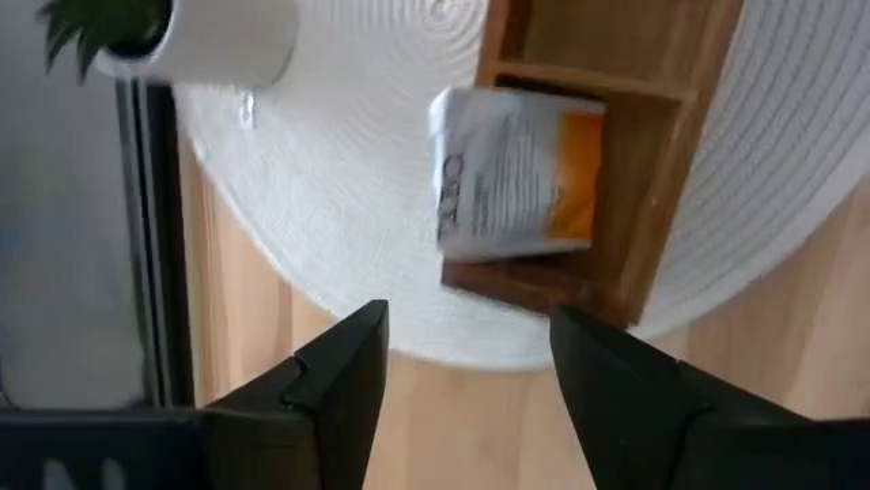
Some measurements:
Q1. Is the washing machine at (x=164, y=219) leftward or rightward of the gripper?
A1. There isn't a washing machine in this view.

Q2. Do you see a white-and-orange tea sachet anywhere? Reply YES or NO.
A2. YES

